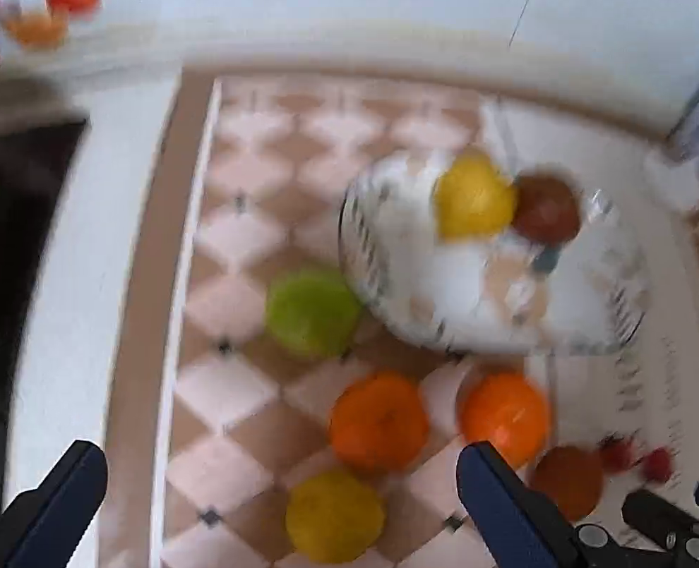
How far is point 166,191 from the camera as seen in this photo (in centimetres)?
33.7

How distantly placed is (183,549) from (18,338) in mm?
213

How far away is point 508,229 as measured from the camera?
33.6cm

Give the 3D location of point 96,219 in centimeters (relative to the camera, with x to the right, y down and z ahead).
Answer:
(-21.3, -5.9, 32.1)

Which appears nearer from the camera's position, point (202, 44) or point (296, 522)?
point (296, 522)

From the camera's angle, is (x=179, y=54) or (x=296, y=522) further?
(x=179, y=54)

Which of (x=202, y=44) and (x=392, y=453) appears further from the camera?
(x=202, y=44)

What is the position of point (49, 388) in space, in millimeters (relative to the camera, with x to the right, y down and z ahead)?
(-225, 77, 263)

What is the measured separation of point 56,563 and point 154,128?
0.388m

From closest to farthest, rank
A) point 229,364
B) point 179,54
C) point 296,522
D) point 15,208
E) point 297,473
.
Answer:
point 296,522, point 297,473, point 229,364, point 15,208, point 179,54

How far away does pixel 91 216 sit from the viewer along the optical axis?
321 mm

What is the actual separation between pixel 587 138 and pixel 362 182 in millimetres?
296

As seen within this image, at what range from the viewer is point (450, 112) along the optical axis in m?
0.405

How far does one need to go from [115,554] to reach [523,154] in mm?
490

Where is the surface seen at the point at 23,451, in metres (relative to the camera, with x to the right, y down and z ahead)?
(-0.243, 0.125, 0.241)

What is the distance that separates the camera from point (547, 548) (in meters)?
0.064

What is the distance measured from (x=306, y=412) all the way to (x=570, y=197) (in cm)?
25.3

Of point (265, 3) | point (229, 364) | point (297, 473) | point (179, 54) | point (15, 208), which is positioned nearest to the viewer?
point (297, 473)

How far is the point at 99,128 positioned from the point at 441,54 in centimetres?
35.8

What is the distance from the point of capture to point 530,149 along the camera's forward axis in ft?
1.312

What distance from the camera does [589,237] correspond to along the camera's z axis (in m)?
0.355

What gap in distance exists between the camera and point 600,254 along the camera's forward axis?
1.149 ft

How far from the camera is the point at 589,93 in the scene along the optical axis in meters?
0.432
